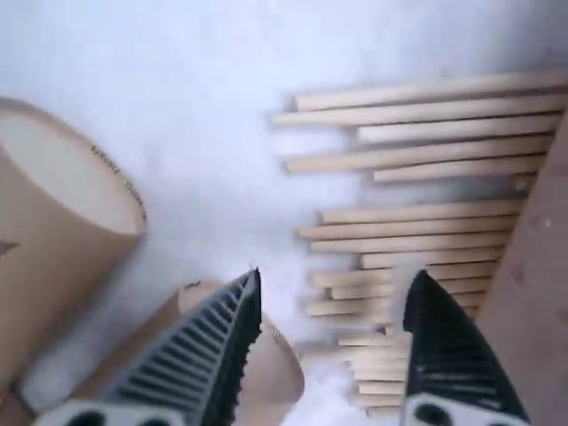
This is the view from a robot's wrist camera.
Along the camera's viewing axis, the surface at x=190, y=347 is 9.2 cm out.
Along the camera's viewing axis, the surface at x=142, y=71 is 13.5 cm out.
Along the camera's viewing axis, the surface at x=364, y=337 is 16.3 cm out.
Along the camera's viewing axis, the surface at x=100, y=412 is 7.2 cm out.
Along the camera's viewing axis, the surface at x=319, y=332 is 16.3 cm out.
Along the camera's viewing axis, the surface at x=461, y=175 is 14.1 cm out.
